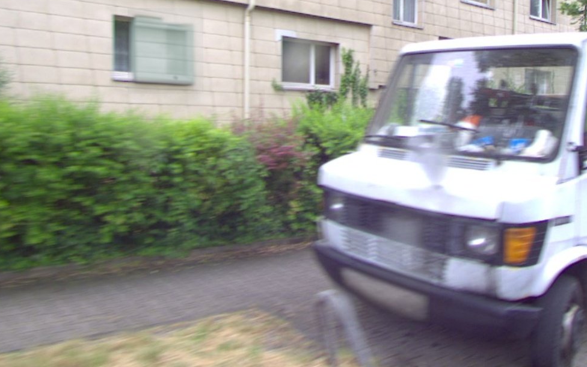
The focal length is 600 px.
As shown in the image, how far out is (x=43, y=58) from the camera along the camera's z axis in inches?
393

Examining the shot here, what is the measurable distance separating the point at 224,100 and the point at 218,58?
31.7 inches

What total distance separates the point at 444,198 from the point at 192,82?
28.7 feet

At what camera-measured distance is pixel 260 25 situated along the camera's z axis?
12.3 m

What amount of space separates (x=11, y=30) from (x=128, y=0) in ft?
6.54

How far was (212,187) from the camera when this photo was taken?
6.20 metres

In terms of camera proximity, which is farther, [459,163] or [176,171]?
[176,171]

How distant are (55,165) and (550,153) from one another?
3.92 meters

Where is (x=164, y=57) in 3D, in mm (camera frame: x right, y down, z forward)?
(-2472, -2350, 11715)

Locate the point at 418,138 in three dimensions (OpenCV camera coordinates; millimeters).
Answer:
(859, -298, 4000)

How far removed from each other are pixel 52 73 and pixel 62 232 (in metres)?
5.43

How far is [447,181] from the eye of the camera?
3409 mm

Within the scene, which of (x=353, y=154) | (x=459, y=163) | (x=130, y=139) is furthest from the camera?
(x=130, y=139)

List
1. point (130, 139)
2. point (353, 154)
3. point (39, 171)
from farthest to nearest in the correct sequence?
1. point (130, 139)
2. point (39, 171)
3. point (353, 154)

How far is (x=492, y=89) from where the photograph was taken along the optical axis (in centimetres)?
488

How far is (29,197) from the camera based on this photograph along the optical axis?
205 inches

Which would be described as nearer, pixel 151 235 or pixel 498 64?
pixel 498 64

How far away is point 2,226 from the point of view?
506cm

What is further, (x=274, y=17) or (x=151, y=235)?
(x=274, y=17)

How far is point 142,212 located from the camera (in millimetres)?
5911

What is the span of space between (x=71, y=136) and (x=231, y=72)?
23.0ft

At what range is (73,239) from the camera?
17.9 ft

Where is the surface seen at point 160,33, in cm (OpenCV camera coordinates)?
(-253, -278, 1163)
